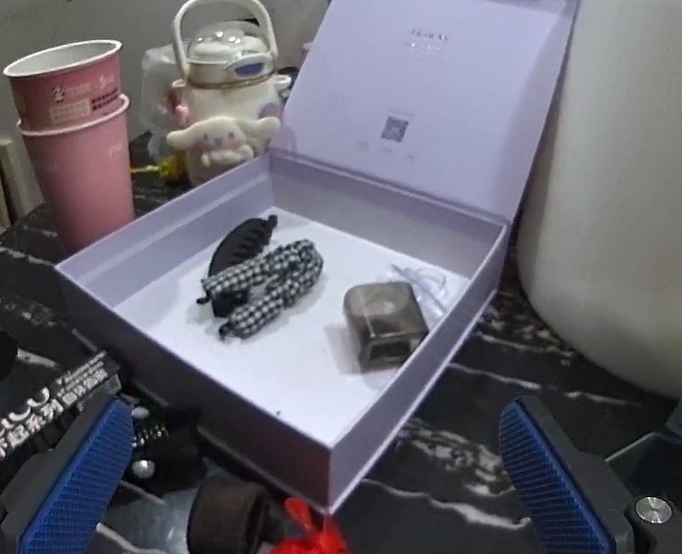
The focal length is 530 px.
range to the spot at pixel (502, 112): 0.368 meters
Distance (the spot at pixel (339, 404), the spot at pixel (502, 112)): 0.241 meters
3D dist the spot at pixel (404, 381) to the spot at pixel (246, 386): 0.101 meters
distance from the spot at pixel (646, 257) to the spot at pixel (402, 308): 0.156 meters
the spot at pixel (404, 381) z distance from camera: 0.260 meters
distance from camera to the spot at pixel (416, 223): 0.402 meters
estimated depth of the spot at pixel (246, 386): 0.308 meters
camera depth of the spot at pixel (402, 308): 0.316 meters
